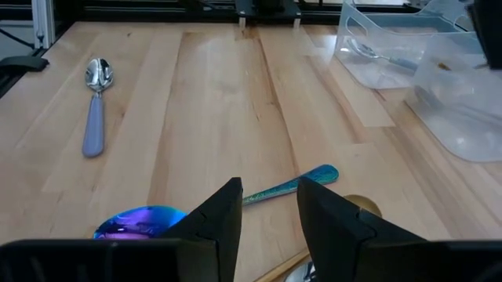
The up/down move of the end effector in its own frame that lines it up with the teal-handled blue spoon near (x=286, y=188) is 64 mm down.
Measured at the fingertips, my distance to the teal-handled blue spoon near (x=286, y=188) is 126 mm.
